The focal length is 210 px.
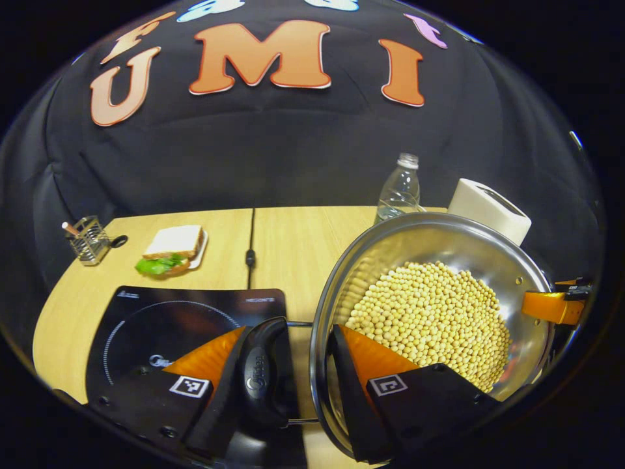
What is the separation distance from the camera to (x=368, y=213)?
1.820ft

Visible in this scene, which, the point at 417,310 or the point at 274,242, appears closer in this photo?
the point at 417,310

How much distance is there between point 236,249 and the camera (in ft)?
1.24

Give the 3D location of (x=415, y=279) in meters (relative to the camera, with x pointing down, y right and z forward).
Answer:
(0.057, 0.120, 0.211)

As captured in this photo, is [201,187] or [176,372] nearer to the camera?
[176,372]

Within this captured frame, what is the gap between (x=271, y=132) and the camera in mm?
412

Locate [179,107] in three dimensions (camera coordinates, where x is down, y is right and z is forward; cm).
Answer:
(-32.5, -28.1, 29.9)

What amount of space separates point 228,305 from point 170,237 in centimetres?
22.1

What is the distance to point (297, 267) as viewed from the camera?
355 millimetres

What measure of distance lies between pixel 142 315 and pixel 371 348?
0.895 feet

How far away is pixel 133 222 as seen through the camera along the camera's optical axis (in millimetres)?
435

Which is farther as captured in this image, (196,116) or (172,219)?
(172,219)

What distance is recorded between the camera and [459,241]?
0.674 ft

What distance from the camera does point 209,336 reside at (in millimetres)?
182

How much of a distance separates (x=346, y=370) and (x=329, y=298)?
0.188 ft

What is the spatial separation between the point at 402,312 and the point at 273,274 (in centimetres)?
22.1

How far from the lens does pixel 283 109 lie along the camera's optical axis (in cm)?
37.8

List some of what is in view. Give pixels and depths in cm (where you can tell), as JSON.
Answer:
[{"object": "round stainless-steel pot", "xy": [437, 247], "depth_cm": 21.8}, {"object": "black power cord", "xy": [250, 240]}, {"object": "black curved side handle", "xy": [261, 375], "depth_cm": 7.6}, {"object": "small white plate", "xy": [198, 257], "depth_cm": 33.1}, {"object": "little wire holder", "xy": [88, 238]}, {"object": "flat black induction cooktop", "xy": [163, 318], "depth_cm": 18.7}]
